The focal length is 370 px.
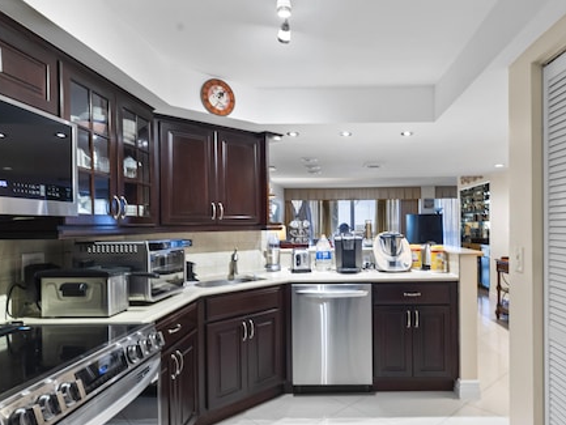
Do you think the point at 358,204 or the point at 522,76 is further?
the point at 358,204

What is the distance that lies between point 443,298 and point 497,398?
84cm

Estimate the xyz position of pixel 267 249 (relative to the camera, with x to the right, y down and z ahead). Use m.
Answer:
(-0.12, 0.35, 3.53)

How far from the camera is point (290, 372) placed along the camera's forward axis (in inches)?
112

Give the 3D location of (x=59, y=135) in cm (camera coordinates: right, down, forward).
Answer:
(-88, -30, 165)

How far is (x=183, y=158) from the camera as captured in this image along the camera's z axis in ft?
9.18

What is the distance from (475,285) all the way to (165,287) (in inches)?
85.1

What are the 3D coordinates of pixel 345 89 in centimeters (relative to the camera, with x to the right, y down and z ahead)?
(49, -93, 282)

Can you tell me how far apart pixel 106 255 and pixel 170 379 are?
2.53 ft

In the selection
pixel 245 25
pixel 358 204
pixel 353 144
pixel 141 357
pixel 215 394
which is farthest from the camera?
pixel 358 204

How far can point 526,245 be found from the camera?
1.52 metres

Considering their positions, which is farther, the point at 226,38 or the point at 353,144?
the point at 353,144

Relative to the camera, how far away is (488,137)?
323cm

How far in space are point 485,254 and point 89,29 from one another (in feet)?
21.8

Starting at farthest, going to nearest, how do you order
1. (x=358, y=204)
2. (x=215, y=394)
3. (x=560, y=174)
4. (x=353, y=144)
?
1. (x=358, y=204)
2. (x=353, y=144)
3. (x=215, y=394)
4. (x=560, y=174)

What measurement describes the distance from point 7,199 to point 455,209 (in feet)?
25.0

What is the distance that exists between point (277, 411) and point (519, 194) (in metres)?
2.13

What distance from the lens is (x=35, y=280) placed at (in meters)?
2.00

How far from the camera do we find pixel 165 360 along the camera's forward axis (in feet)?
6.54

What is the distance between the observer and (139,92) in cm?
235

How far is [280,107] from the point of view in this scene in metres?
2.89

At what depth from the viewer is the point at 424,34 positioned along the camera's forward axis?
1.98m
